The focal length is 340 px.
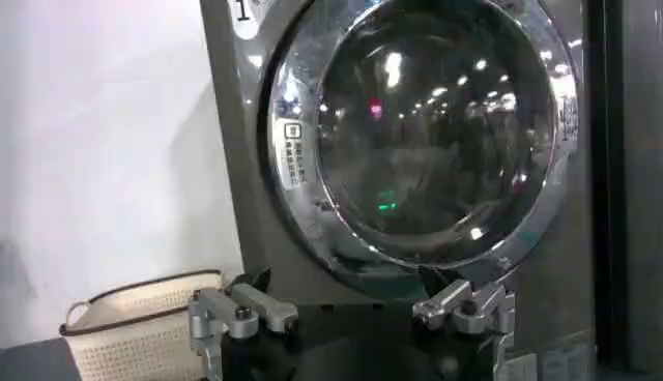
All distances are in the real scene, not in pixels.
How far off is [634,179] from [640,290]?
8.68 inches

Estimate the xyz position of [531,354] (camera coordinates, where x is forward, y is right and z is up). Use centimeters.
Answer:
(65.7, 38.7, -31.0)

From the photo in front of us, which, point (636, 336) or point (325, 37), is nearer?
point (325, 37)

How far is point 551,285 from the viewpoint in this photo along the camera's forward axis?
0.651 metres

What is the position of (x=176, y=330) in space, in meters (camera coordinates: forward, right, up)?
(0.908, -0.416, -0.363)

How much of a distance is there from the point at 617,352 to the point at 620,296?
125 mm

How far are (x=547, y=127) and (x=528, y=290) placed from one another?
30.2 cm

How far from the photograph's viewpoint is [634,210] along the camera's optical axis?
0.666m

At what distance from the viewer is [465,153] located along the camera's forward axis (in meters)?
0.618

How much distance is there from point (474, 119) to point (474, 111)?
1.5 cm

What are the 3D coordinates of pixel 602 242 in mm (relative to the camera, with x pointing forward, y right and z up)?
(699, 557, -99)

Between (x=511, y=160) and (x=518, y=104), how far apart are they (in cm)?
10.0

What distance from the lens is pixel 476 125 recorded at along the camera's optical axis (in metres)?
0.614

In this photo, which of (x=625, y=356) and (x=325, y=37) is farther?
(x=625, y=356)

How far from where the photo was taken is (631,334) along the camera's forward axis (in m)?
0.696

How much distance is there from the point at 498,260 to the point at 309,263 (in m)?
0.330

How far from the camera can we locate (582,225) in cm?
65.0

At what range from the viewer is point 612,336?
0.718 meters

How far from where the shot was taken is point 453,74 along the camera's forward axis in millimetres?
589

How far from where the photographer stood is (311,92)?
516 mm
